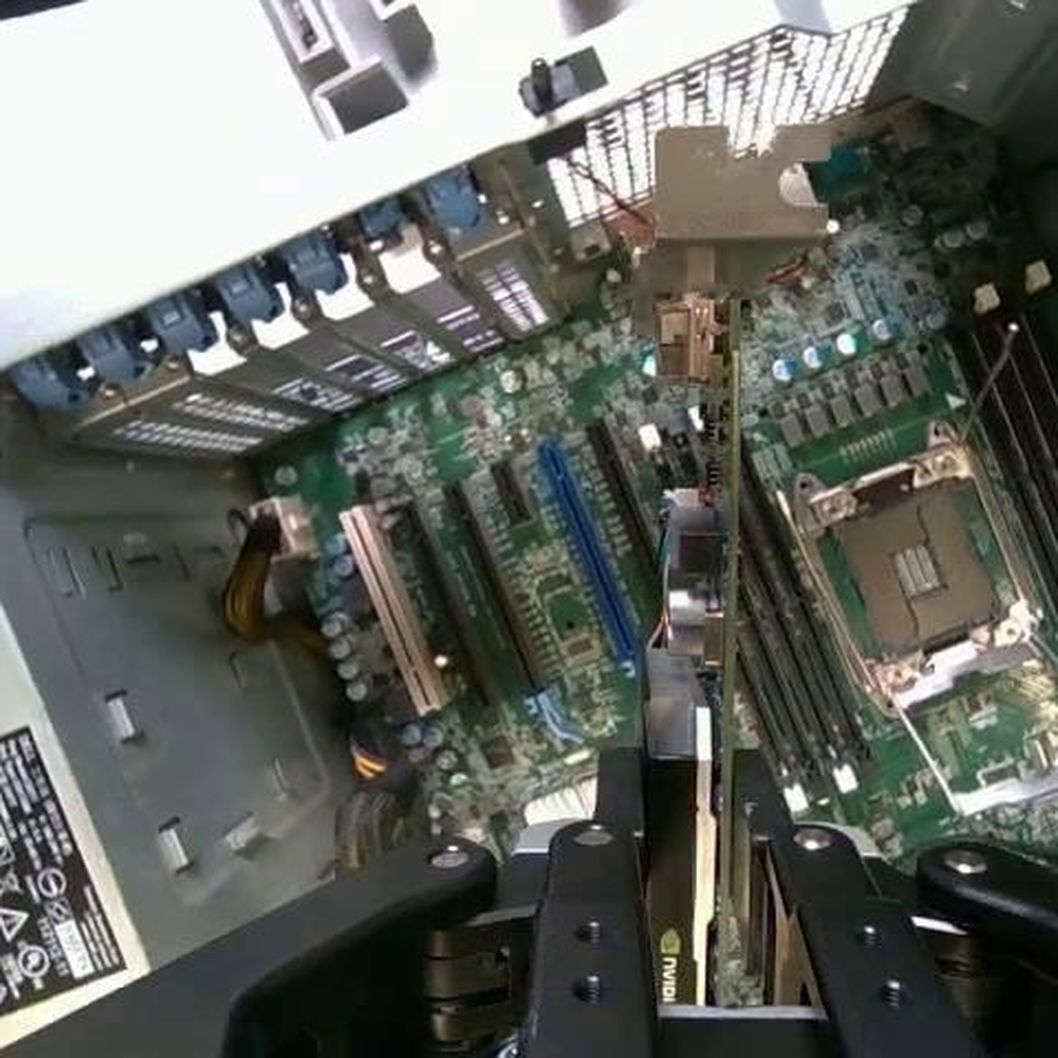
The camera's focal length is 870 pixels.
The range from the camera to the motherboard is 33.1 cm.
In the real scene, the motherboard at pixel (966, 660) and the square processor socket at pixel (922, 578) are separated by 3.5 cm, point to point.
A gripper closing on the square processor socket at pixel (922, 578) needs an opening of about 4.7 cm.
